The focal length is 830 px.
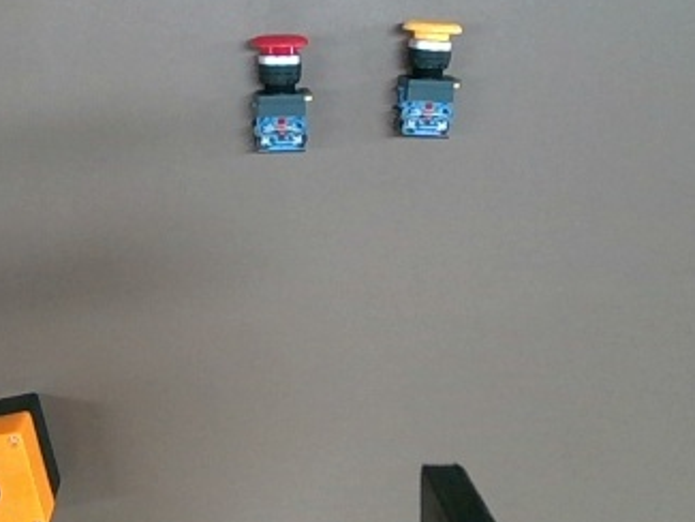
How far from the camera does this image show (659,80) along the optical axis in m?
0.61

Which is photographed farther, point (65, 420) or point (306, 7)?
point (65, 420)

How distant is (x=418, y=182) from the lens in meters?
0.61

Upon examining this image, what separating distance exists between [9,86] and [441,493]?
1.585 ft

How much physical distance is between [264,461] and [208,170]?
23.1 cm

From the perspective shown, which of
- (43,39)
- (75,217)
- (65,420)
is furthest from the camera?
(65,420)

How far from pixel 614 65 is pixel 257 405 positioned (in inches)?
14.09

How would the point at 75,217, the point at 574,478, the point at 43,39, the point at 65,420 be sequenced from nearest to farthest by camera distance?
1. the point at 43,39
2. the point at 75,217
3. the point at 65,420
4. the point at 574,478

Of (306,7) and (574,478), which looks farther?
(574,478)

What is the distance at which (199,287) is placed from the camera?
600mm

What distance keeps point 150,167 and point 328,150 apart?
0.414ft

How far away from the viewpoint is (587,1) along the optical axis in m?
0.59

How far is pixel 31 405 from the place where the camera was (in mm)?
593

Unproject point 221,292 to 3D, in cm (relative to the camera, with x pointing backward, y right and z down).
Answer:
(-60.4, -9.3, 2.2)

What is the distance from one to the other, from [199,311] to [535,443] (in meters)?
0.28

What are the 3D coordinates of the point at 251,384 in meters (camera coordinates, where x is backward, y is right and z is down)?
(-0.629, -0.073, 0.092)

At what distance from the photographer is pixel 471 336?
647 mm

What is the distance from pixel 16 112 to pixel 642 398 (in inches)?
20.40

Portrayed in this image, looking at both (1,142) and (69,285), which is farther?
(69,285)

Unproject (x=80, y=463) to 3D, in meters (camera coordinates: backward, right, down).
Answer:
(-0.623, -0.203, 0.154)

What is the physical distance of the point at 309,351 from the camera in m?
0.63

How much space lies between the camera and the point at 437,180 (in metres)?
0.61

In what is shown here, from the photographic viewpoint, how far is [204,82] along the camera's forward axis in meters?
0.56
